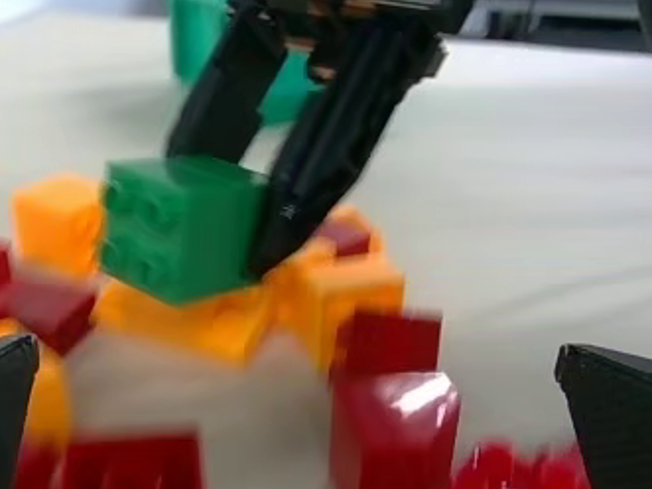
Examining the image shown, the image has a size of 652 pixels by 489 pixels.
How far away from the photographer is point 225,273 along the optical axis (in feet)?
0.747

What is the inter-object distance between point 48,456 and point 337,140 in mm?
112

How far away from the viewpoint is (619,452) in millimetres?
91

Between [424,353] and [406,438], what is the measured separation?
0.174 feet

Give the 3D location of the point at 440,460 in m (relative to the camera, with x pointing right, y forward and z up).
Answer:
(0.028, 0.194, -0.054)

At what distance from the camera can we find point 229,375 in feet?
0.830

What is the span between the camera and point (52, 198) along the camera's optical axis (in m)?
0.319

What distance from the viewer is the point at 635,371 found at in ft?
0.296

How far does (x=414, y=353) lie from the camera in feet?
0.777

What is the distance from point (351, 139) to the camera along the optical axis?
0.713ft

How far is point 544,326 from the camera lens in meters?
0.305

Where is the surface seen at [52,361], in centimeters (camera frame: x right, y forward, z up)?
(-7.5, 20.6, -3.2)

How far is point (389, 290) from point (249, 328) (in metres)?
0.048

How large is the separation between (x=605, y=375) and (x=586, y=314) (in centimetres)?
22.9

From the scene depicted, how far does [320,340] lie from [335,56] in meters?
0.088

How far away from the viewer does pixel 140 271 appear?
0.222 meters

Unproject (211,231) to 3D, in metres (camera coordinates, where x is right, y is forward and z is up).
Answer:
(-0.032, 0.217, 0.003)
